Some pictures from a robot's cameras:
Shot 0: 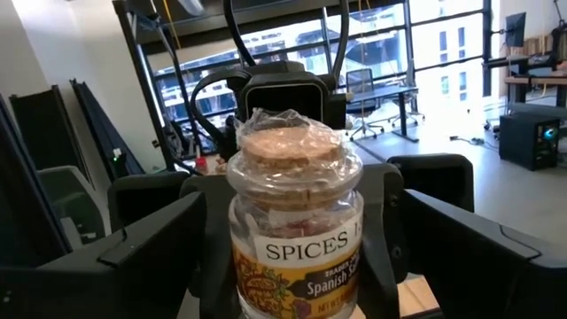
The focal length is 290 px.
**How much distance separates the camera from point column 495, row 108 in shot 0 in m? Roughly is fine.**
3.2

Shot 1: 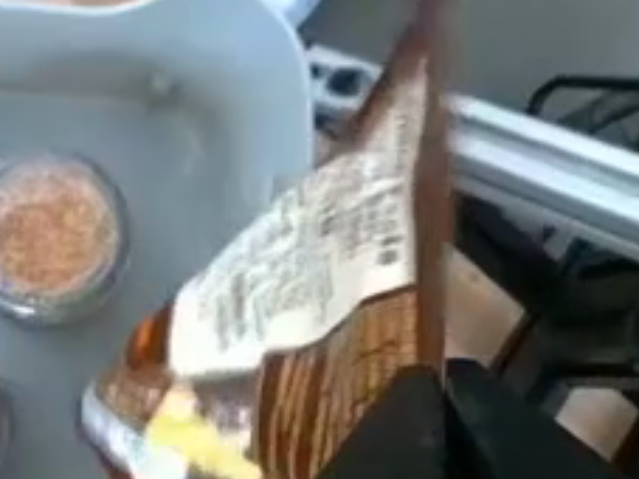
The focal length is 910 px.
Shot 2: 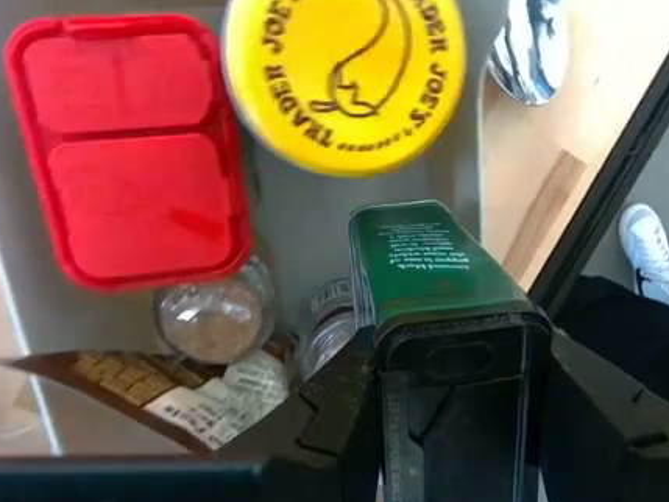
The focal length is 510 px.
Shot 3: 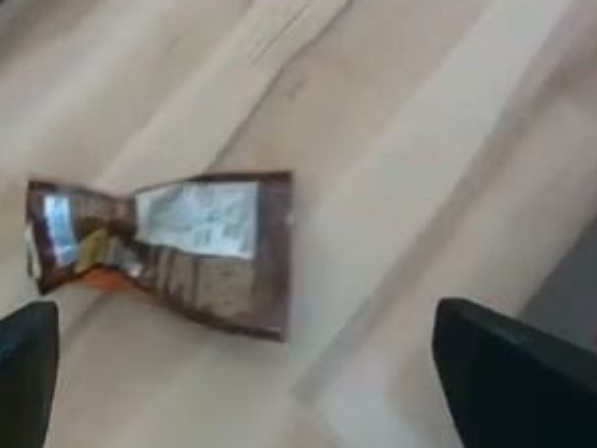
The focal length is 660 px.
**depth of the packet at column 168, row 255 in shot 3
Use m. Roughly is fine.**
0.3

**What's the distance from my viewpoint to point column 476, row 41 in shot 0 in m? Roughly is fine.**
3.4

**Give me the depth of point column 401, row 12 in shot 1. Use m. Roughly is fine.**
1.2

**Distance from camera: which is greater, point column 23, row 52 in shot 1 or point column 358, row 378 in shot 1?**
point column 23, row 52 in shot 1

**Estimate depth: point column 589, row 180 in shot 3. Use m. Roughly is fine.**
0.3

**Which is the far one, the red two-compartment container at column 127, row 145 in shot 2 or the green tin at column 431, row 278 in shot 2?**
red two-compartment container

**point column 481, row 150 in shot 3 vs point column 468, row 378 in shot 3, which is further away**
point column 481, row 150 in shot 3

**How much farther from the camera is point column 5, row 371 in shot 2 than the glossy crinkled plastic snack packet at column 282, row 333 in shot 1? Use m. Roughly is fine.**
0.1

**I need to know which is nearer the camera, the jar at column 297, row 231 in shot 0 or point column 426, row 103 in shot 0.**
jar at column 297, row 231 in shot 0

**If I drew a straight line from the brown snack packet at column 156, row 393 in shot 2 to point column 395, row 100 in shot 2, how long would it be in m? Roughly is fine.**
0.1

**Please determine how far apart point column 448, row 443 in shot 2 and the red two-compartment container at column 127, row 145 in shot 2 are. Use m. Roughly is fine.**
0.1

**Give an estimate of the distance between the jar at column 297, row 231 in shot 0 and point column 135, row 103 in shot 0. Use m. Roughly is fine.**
3.5

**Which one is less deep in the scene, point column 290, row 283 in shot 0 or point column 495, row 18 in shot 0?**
point column 290, row 283 in shot 0

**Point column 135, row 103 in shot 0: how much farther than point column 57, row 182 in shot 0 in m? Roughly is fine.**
1.5

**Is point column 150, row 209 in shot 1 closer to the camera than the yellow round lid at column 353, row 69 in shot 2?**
Nope.

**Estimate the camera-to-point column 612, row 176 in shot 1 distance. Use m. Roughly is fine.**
0.2

